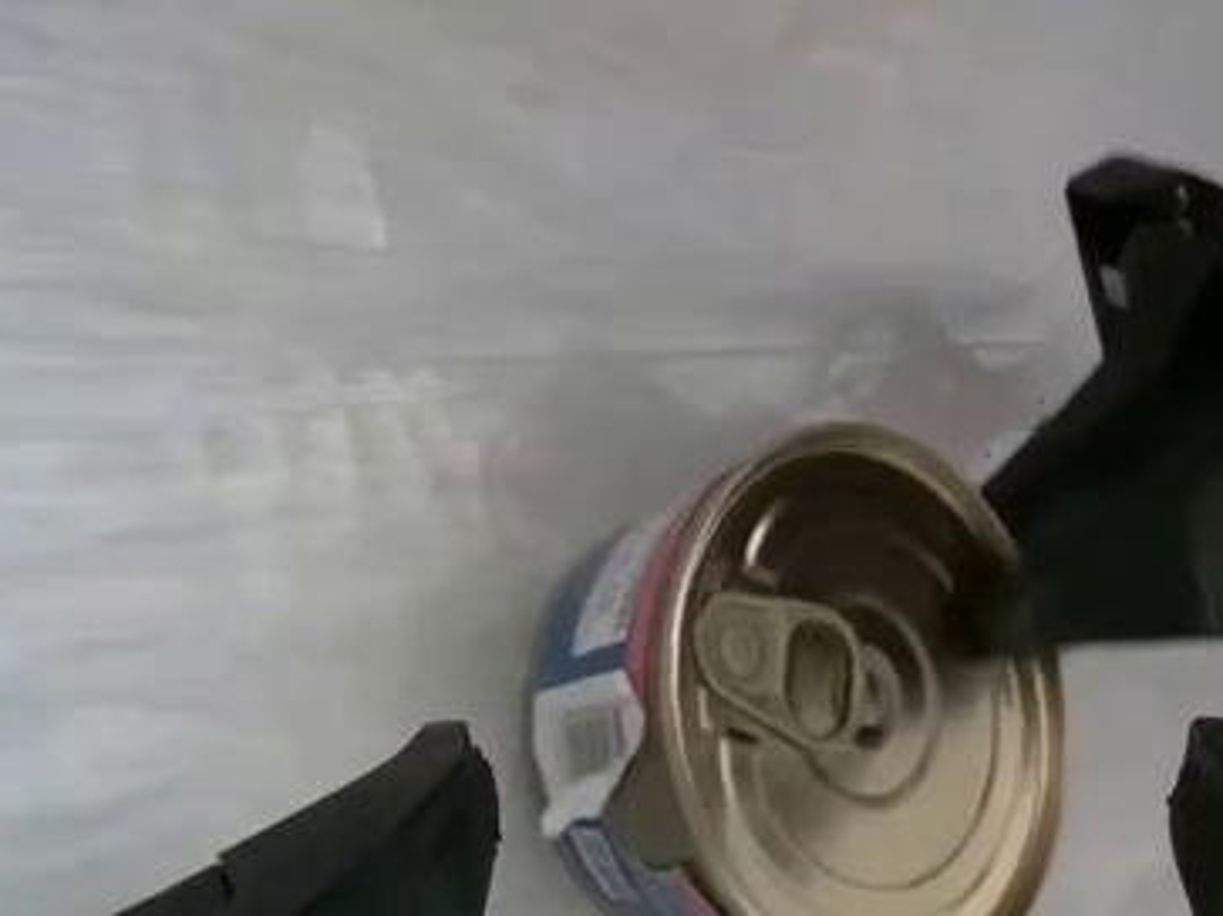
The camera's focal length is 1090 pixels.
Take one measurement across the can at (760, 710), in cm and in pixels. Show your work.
Physical size ≈ 9.0 cm
Edge pixels: (530, 710), (1059, 710)
Size in the image = 1059 - 530 = 529 px
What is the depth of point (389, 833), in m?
0.080
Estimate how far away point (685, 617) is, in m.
0.146
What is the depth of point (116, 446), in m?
0.144
